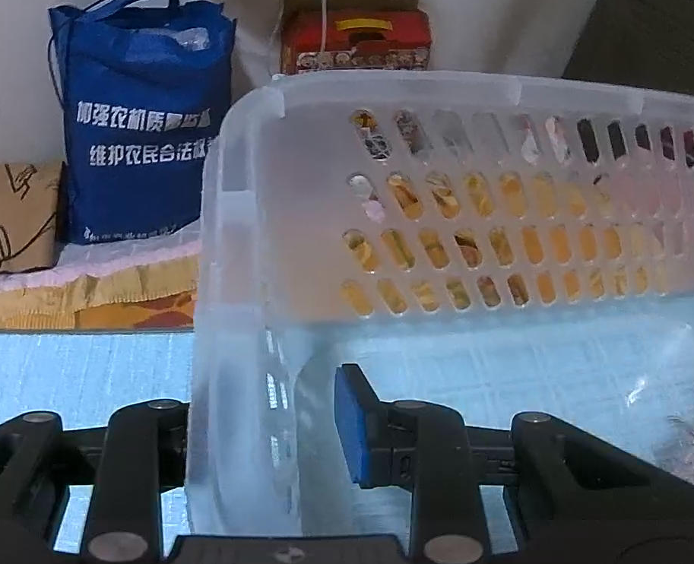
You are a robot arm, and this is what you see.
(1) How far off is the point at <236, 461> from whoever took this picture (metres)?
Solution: Approximately 0.096 metres
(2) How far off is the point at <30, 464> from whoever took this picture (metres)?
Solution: Approximately 0.070 metres
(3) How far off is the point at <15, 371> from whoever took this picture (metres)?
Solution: Approximately 0.237 metres
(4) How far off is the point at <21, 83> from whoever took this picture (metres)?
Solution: Approximately 0.714 metres
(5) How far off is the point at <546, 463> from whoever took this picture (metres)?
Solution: Approximately 0.081 metres
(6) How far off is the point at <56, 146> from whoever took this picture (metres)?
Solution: Approximately 0.807 metres
